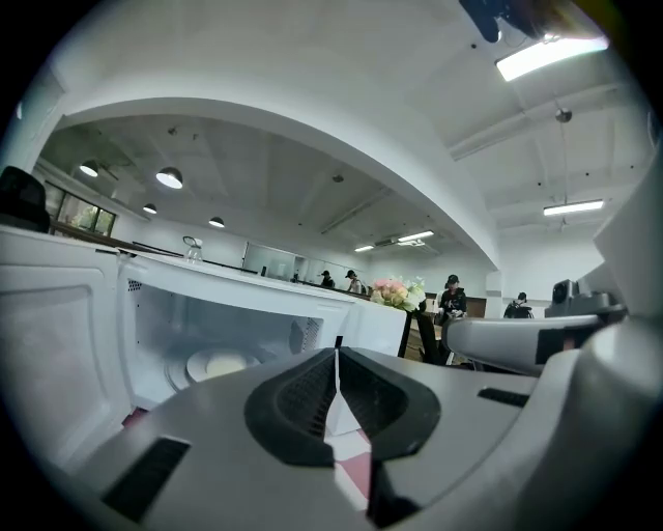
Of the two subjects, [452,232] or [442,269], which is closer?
[452,232]

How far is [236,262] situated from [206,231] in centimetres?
121.5

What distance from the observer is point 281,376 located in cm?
6.5

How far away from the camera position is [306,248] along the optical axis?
4.68 m

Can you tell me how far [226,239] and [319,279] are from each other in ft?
9.60

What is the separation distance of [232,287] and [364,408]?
17.9cm

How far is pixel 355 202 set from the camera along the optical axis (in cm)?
331.7

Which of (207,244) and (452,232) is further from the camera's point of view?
(207,244)

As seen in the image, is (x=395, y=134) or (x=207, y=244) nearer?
(x=395, y=134)

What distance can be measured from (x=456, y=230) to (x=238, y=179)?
423.3 cm

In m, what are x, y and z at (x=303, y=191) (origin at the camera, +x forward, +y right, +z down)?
(3.170, -0.653, -1.702)

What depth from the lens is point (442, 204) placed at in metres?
1.62

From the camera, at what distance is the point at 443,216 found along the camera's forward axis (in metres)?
1.71

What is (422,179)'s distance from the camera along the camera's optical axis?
56.92 inches

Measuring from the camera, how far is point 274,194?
3.37 metres

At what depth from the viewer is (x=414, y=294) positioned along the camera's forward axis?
49.0 cm

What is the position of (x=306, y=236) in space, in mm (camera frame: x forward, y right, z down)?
(4661, -818, -987)

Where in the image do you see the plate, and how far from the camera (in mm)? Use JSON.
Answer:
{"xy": [218, 363], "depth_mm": 228}
